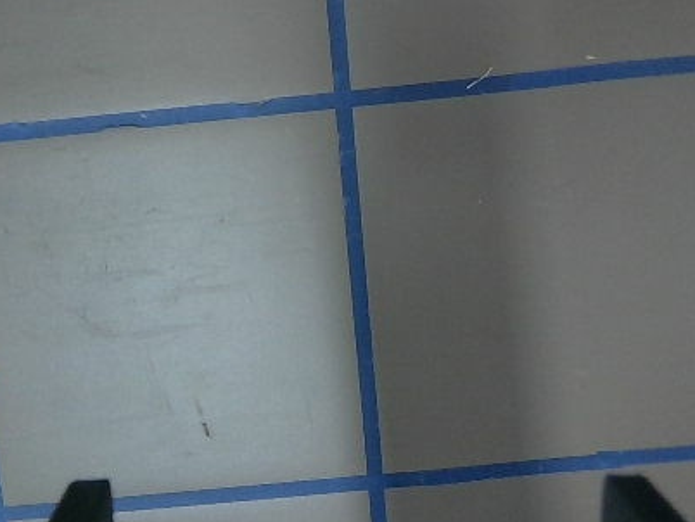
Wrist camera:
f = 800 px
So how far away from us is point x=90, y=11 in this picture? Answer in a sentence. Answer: Relative to the camera, point x=90, y=11 sits at a depth of 0.446 metres.
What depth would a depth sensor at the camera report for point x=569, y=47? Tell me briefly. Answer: Along the camera's viewing axis, point x=569, y=47 is 0.465 metres out.
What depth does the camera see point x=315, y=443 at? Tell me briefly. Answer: The camera is separated from point x=315, y=443 by 0.508 metres.
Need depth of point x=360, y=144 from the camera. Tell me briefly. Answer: The camera's distance to point x=360, y=144 comes out to 0.470 metres.
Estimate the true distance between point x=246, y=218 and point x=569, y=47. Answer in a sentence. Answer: The actual distance between point x=246, y=218 and point x=569, y=47 is close to 0.213 metres.
